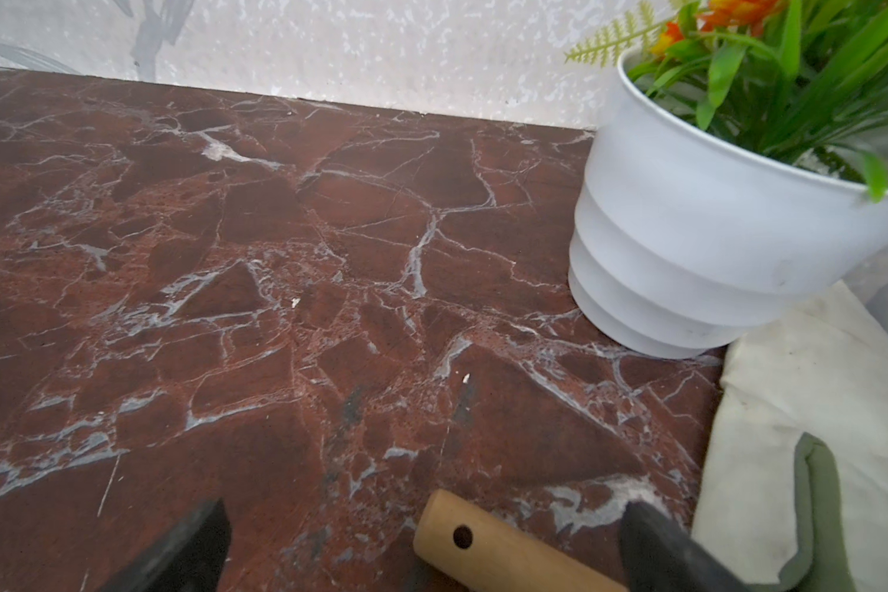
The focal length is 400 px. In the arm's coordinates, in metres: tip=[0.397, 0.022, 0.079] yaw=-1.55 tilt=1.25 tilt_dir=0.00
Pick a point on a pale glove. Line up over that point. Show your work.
Pale glove: pixel (847, 425)
Going straight down, the gripper lands at: (397, 588)
Error right in the image ≈ 0.210 m
Error up in the image ≈ 0.059 m
Image right, in the arm's axes = (cos(yaw), sin(yaw)) = (cos(-1.55), sin(-1.55)) = (0.021, -1.000)
Image up, in the arm's axes = (-sin(yaw), cos(yaw)) = (1.000, 0.021)
Move = error right × image right + error up × image up = 0.210 × (0.021, -1.000) + 0.059 × (1.000, 0.021) = (0.063, -0.209) m
New position = tip + move = (0.397, 0.022) + (0.063, -0.209) = (0.460, -0.187) m
Distance to move = √(0.063² + (-0.209)²) = 0.218 m
Lined up before the move (within 0.02 m)? 0.218 ≥ 0.02, so no
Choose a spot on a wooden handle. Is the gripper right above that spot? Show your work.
Wooden handle: pixel (516, 566)
Going straight down, the gripper lands at: (397, 588)
Error right in the image ≈ 0.038 m
Error up in the image ≈ 0.001 m
Image right, in the arm's axes = (cos(yaw), sin(yaw)) = (cos(-1.55), sin(-1.55)) = (0.021, -1.000)
Image up, in the arm's axes = (-sin(yaw), cos(yaw)) = (1.000, 0.021)
Move = error right × image right + error up × image up = 0.038 × (0.021, -1.000) + 0.001 × (1.000, 0.021) = (0.002, -0.038) m
New position = tip + move = (0.397, 0.022) + (0.002, -0.038) = (0.399, -0.016) m
Distance to move = √(0.002² + (-0.038)²) = 0.038 m
Lined up (within 0.02 m)? 0.038 ≥ 0.02, so no
